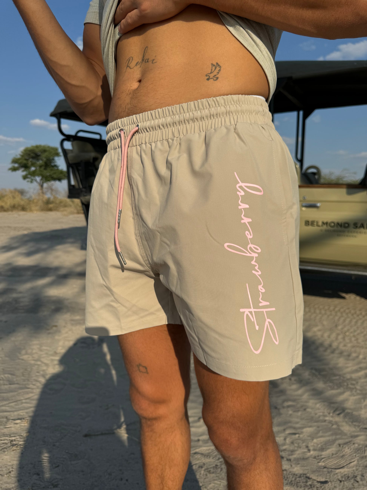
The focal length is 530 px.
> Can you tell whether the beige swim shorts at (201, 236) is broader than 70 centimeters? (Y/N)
N
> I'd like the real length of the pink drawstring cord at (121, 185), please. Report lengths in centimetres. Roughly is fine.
~24 centimeters
